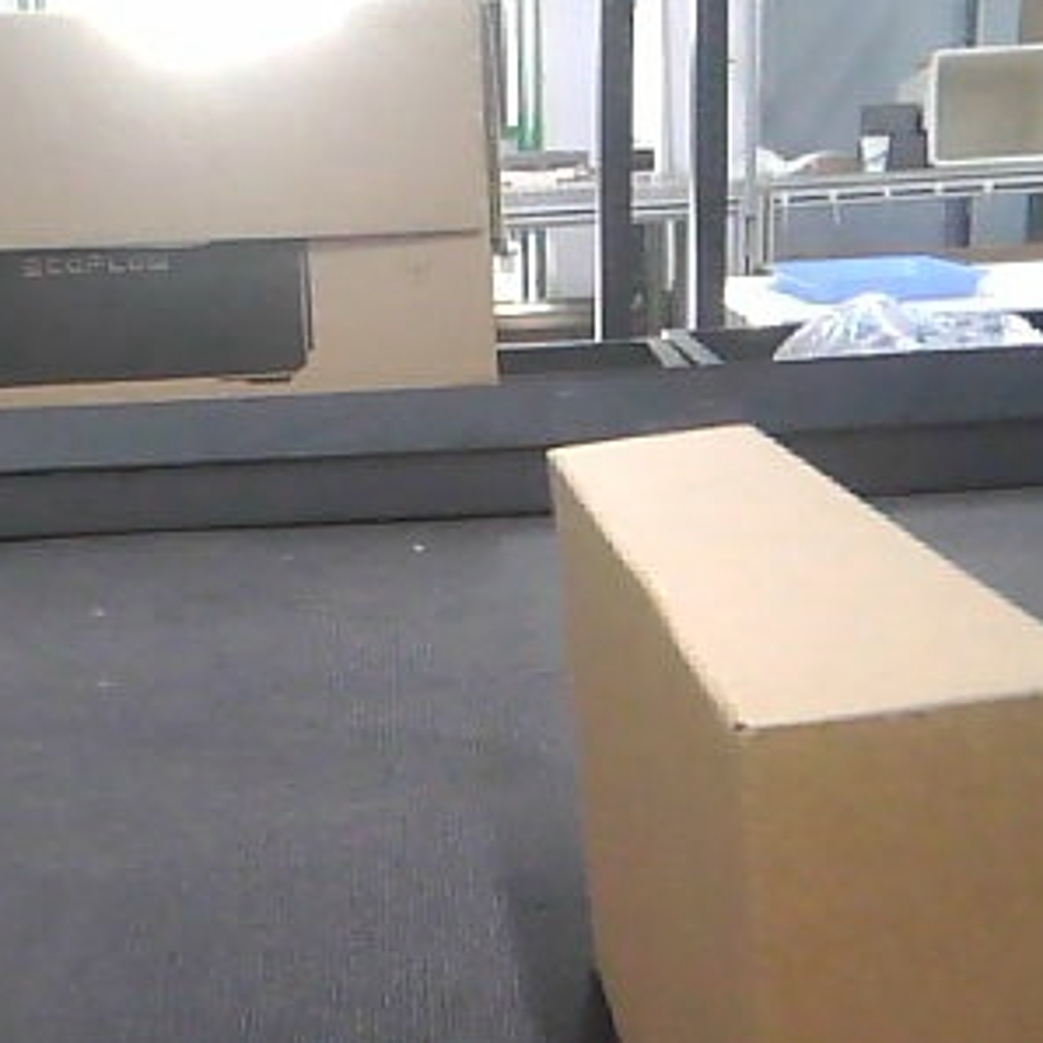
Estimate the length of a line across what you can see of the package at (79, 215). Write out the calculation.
Real span ≈ 21.0 cm
Endpoints: (71, 19), (88, 400)
Span in the image = √((88 - 71)² + (400 - 19)²) = 381 px
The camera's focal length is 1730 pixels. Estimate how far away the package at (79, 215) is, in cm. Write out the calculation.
Depth = focal length × real span / span in the image = 1730 × 21.0 / 381 = 95.4 cm
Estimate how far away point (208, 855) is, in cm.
57.5
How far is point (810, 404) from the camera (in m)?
1.006
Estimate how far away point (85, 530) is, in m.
1.022
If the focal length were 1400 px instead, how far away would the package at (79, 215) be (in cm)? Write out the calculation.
Depth = focal length × real span / span in the image = 1400 × 21.0 / 381 = 77.2 cm
